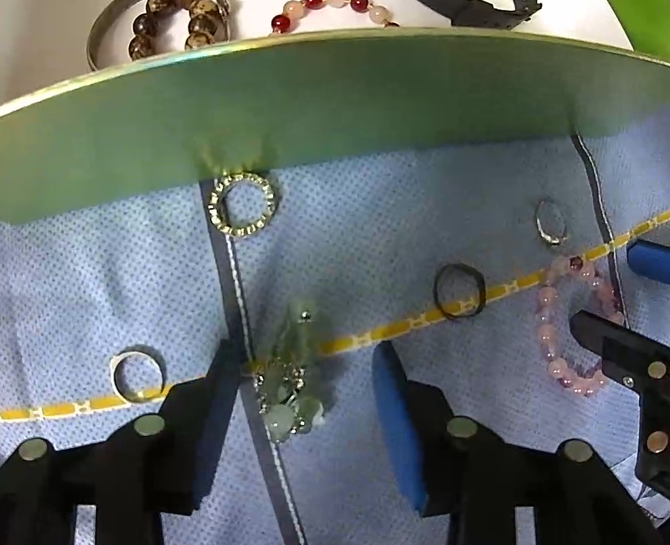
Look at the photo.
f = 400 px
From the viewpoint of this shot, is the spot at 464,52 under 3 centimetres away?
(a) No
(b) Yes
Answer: a
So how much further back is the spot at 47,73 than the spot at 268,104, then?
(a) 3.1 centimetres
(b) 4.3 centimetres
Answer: a
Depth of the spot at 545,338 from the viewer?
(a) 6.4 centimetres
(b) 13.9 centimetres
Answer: b
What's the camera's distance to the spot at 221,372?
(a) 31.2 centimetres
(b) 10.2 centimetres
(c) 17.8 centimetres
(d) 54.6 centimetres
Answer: b
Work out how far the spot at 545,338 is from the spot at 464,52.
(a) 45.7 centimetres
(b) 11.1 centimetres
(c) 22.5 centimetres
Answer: b
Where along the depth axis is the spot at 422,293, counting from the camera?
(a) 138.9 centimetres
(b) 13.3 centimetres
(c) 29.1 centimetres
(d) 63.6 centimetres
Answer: b
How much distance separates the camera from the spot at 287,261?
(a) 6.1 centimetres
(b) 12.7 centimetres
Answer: b
